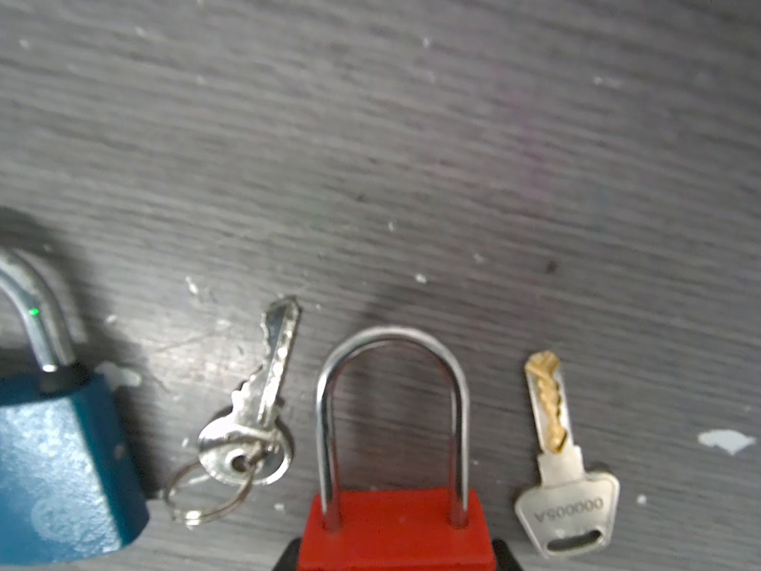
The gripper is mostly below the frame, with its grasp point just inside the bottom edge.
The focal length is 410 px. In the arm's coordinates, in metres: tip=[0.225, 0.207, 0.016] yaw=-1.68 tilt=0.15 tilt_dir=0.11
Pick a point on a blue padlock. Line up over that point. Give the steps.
Blue padlock: at (20, 462)
Spot straight below the gripper: (393, 559)
Gap right in the picture ≈ -0.069 m
Gap up in the picture ≈ 0.031 m
Picture right, in the arm's axes = (cos(yaw), sin(yaw)) = (cos(-1.68), sin(-1.68)) = (-0.109, -0.994)
Picture up, in the arm's axes = (-sin(yaw), cos(yaw)) = (0.994, -0.109)
Move = gap right × picture right + gap up × picture up = -0.069 × (-0.109, -0.994) + 0.031 × (0.994, -0.109) = (0.038, 0.065) m
Goal = tip + move = (0.225, 0.207) + (0.038, 0.065) = (0.263, 0.272) m
Length of the move = √(0.038² + 0.065²) = 0.075 m
Lined up before the move (within 0.02 m)? 0.075 ≥ 0.02, so no
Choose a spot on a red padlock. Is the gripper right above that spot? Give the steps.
Red padlock: at (391, 527)
Spot straight below the gripper: (393, 559)
Gap right in the picture ≈ 0.000 m
Gap up in the picture ≈ 0.014 m
Picture right, in the arm's axes = (cos(yaw), sin(yaw)) = (cos(-1.68), sin(-1.68)) = (-0.109, -0.994)
Picture up, in the arm's axes = (-sin(yaw), cos(yaw)) = (0.994, -0.109)
Move = gap right × picture right + gap up × picture up = 0.000 × (-0.109, -0.994) + 0.014 × (0.994, -0.109) = (0.014, -0.002) m
Goal = tip + move = (0.225, 0.207) + (0.014, -0.002) = (0.239, 0.205) m
Length of the move = √(0.014² + (-0.002)²) = 0.014 m
Lined up (within 0.02 m)? 0.014 < 0.02, so yes
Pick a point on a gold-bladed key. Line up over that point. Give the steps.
Gold-bladed key: at (560, 481)
Spot straight below the gripper: (393, 559)
Gap right in the picture ≈ 0.040 m
Gap up in the picture ≈ 0.014 m
Picture right, in the arm's axes = (cos(yaw), sin(yaw)) = (cos(-1.68), sin(-1.68)) = (-0.109, -0.994)
Picture up, in the arm's axes = (-sin(yaw), cos(yaw)) = (0.994, -0.109)
Move = gap right × picture right + gap up × picture up = 0.040 × (-0.109, -0.994) + 0.014 × (0.994, -0.109) = (0.010, -0.041) m
Goal = tip + move = (0.225, 0.207) + (0.010, -0.041) = (0.235, 0.166) m
Length of the move = √(0.010² + (-0.041)²) = 0.042 m
Lined up before the move (within 0.02 m)? 0.042 ≥ 0.02, so no
